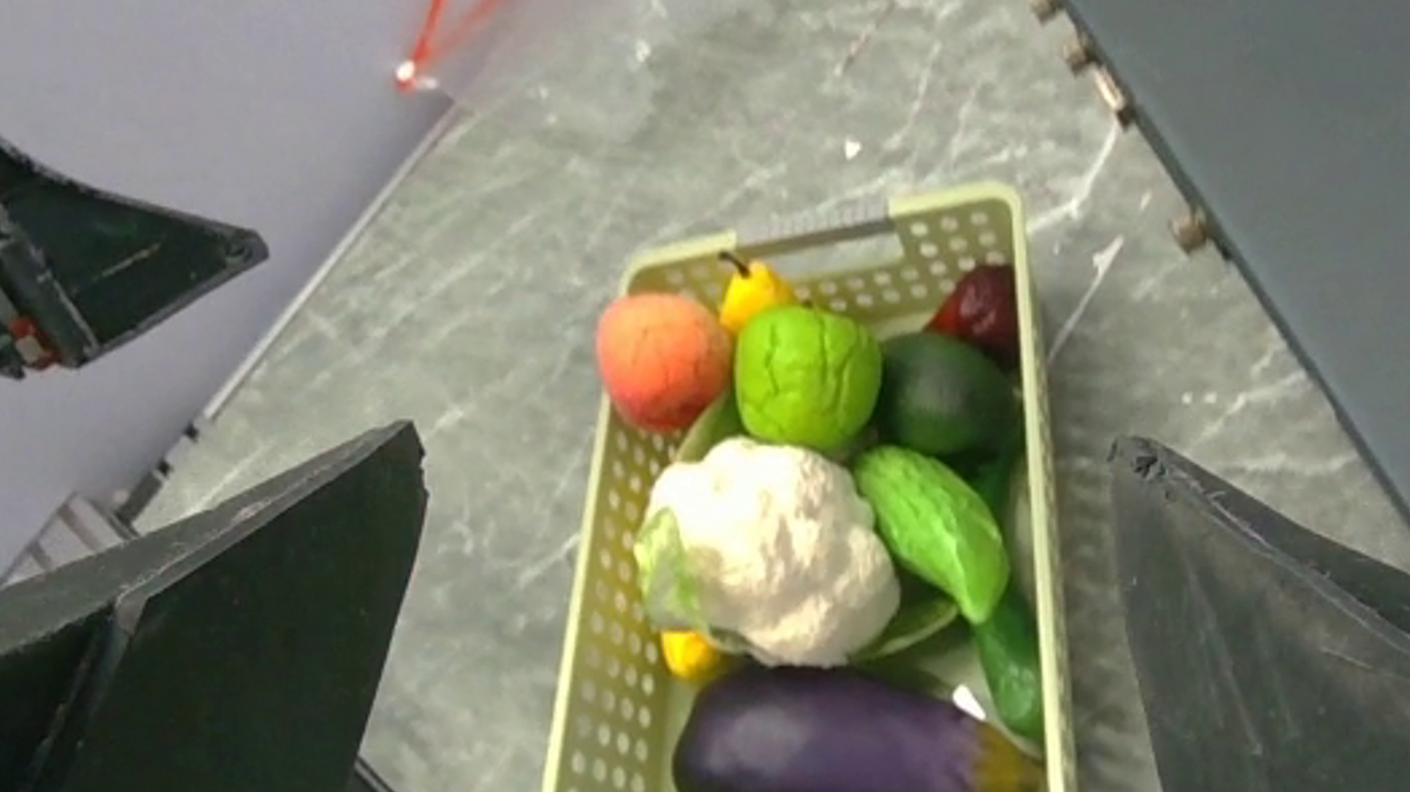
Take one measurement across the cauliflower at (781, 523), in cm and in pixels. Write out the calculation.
Physical size ≈ 8.3 cm
Edge pixels: (745, 651), (802, 450)
Apparent size = √((802 - 745)² + (651 - 450)²) = 209 px
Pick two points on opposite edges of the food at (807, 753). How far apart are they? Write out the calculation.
Physical size ≈ 13.7 cm
Edge pixels: (675, 753), (1019, 753)
Apparent size = 1019 - 675 = 344 px
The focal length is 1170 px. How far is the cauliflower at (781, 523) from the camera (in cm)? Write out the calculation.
Distance = focal length × physical size / apparent size = 1170 × 8.3 / 209 = 46.5 cm
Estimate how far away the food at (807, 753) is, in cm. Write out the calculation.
Distance = focal length × physical size / apparent size = 1170 × 13.7 / 344 = 46.6 cm
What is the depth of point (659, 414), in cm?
53.4
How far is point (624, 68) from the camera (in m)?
0.825
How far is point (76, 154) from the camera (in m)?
0.730
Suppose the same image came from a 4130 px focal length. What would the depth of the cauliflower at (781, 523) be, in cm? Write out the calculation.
Distance = focal length × physical size / apparent size = 4130 × 8.3 / 209 = 164.0 cm
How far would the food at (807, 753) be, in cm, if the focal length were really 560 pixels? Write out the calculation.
Distance = focal length × physical size / apparent size = 560 × 13.7 / 344 = 22.3 cm
